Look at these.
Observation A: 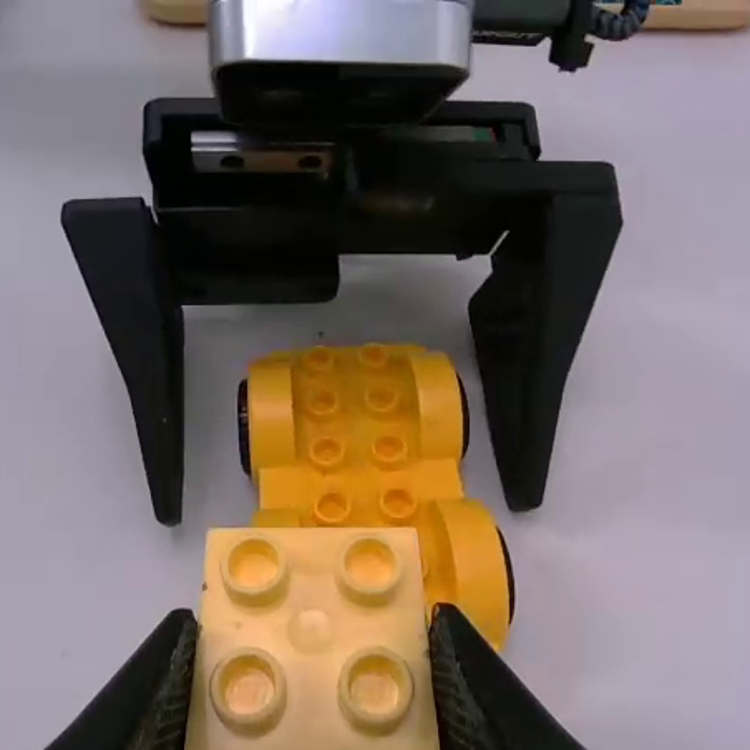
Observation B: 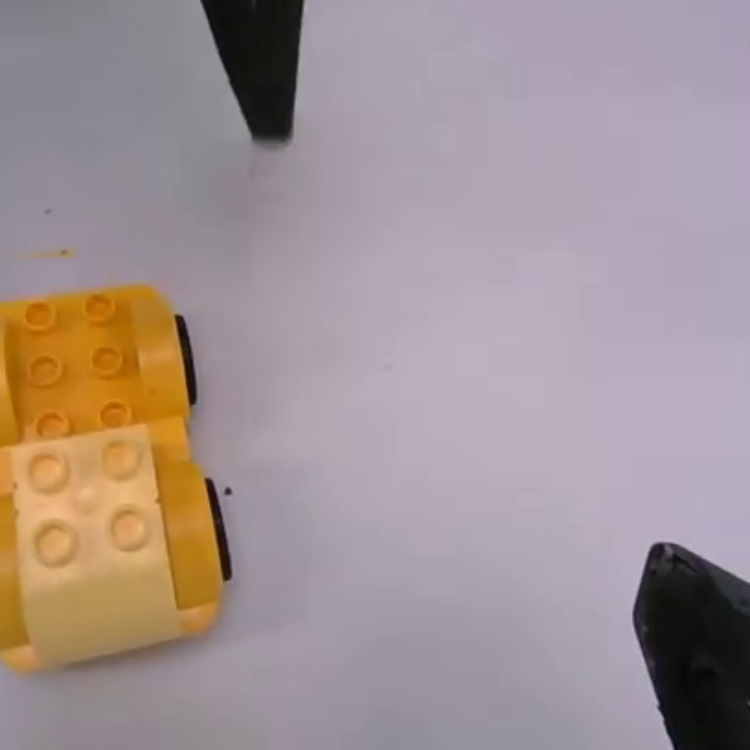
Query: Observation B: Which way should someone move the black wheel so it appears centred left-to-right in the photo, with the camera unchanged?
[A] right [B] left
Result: [A]
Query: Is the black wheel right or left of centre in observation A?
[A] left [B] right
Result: [A]
